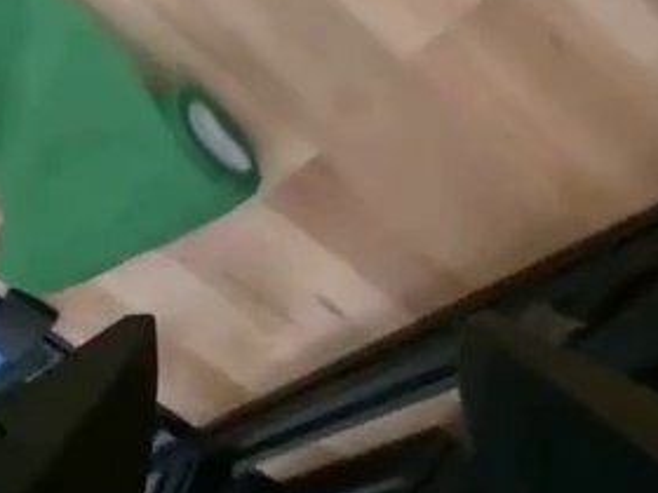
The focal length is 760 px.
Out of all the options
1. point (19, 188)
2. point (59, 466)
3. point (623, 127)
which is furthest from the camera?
point (19, 188)

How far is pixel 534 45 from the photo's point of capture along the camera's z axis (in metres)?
0.214

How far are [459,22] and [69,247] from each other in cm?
16.8

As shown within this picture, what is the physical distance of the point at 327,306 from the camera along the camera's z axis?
0.317 m

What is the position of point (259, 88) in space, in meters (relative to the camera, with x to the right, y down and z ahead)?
(-0.023, -0.051, 0.243)

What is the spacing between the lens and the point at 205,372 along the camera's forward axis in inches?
14.66

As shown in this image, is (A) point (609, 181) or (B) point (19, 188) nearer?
(A) point (609, 181)

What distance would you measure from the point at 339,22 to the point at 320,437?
210 millimetres

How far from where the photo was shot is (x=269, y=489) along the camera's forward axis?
40.6 cm

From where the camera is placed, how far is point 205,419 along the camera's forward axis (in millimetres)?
404

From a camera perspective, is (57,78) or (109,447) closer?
(109,447)

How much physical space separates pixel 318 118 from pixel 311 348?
0.126 metres

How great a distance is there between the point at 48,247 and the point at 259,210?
0.087 m

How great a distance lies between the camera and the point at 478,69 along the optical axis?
0.223 m

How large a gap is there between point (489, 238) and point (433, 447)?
0.073 metres

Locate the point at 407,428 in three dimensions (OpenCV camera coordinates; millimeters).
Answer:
(35, 83, 358)

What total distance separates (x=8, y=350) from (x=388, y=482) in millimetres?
196

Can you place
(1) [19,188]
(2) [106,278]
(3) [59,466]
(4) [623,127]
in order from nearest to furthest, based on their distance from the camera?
1. (3) [59,466]
2. (4) [623,127]
3. (1) [19,188]
4. (2) [106,278]

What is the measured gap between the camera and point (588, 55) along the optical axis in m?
0.214

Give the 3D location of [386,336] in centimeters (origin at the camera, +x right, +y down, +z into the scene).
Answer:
(2.3, 3.7, 32.3)

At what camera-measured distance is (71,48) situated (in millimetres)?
240

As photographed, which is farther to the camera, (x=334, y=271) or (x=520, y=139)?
(x=334, y=271)

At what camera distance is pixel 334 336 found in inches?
13.01
